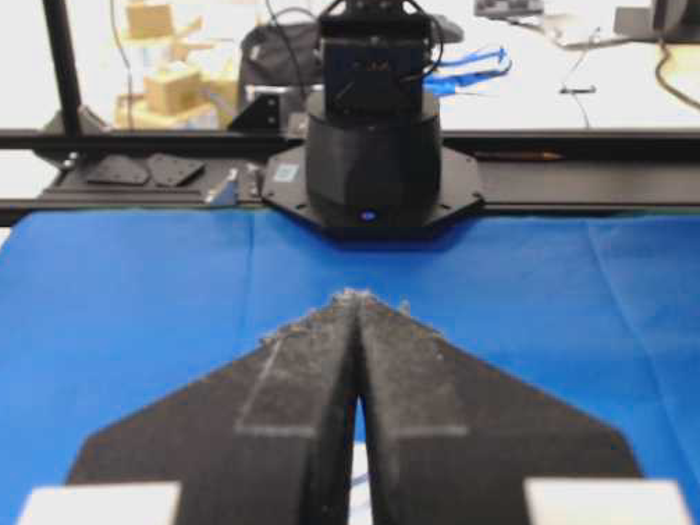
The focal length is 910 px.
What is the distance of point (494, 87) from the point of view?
130.6 cm

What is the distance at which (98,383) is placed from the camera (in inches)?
24.00

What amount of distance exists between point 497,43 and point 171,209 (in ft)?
2.688

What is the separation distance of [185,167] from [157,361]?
1.095 feet

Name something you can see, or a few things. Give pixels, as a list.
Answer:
- towel [362,496]
- point [359,297]

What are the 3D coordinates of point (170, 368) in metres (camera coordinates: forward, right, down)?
(0.625, -0.124, 0.073)

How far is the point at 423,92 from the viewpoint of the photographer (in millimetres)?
815

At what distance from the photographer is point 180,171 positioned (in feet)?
2.998

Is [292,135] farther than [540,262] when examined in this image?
Yes

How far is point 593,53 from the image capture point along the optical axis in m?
1.447

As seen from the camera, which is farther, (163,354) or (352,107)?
(352,107)

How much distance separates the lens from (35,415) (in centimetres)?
58.1

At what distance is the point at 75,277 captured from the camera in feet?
2.392

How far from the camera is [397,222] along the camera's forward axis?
2.547 ft

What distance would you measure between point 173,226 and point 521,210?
12.46 inches

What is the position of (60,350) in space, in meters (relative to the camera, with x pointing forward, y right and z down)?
(0.643, -0.206, 0.062)

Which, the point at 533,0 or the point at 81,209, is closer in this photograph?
the point at 81,209

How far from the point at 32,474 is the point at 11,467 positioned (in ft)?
0.050
